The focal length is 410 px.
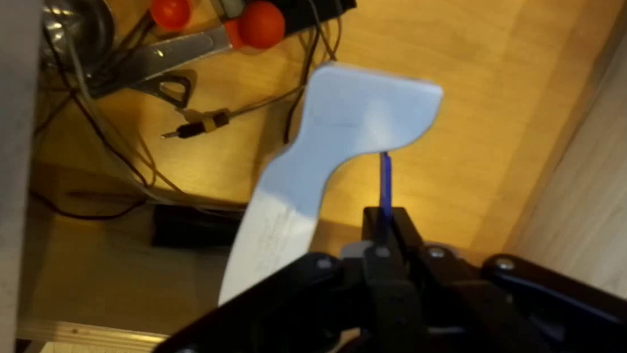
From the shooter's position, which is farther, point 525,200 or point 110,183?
point 525,200

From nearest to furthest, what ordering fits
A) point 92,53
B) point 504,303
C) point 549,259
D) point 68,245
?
1. point 504,303
2. point 92,53
3. point 68,245
4. point 549,259

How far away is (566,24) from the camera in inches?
10.22

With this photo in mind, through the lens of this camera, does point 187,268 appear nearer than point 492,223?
Yes

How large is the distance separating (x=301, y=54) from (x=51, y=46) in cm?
13.5

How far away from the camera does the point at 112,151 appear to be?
255 millimetres

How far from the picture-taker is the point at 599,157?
0.845 ft

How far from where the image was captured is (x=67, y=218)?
10.69 inches

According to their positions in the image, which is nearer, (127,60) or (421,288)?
(421,288)

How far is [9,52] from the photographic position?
0.104m

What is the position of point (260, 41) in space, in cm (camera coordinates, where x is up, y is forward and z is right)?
(7.2, 22.2, -2.8)

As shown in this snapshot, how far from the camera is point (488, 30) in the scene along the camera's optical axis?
255 millimetres

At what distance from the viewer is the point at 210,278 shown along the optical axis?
0.257m

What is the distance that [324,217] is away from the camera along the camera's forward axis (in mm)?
287

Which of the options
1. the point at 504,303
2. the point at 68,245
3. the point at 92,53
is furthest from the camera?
the point at 68,245

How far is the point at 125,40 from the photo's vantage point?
0.227 meters

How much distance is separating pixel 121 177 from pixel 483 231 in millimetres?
251

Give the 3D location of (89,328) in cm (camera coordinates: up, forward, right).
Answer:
(-7.5, 20.0, -11.0)

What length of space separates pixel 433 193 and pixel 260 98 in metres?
0.134

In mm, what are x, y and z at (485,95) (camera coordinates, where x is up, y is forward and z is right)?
(52, 269, 110)

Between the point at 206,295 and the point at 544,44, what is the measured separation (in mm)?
257

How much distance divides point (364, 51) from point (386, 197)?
119 mm

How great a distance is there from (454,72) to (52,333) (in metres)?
0.265
